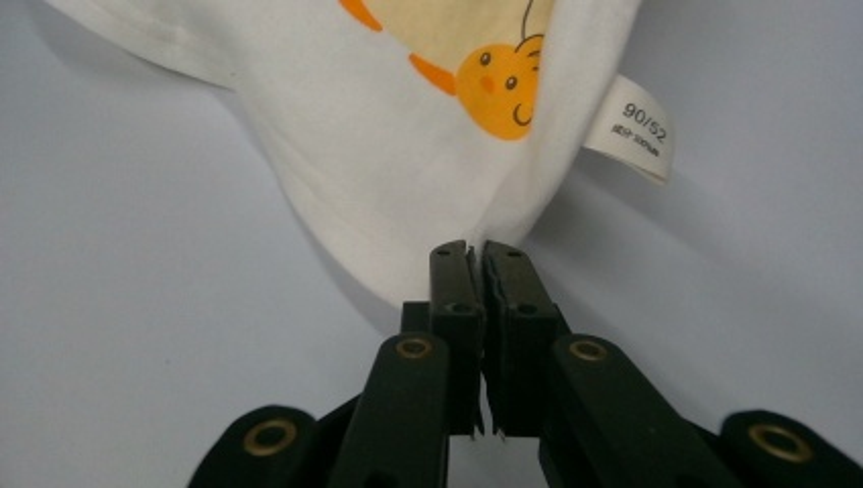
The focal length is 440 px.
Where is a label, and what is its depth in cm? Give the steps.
Location: (640, 137)
Opposite edges: (598, 108), (673, 147)
Size in the image = sqrt((673 - 598)^2 + (147 - 108)^2) = 85 px
Real size: about 1.9 cm
Depth = focal length * real size / size in the image = 440 * 1.9 / 85 = 9.8 cm
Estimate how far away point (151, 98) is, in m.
0.18
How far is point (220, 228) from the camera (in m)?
0.15
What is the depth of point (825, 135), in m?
0.14
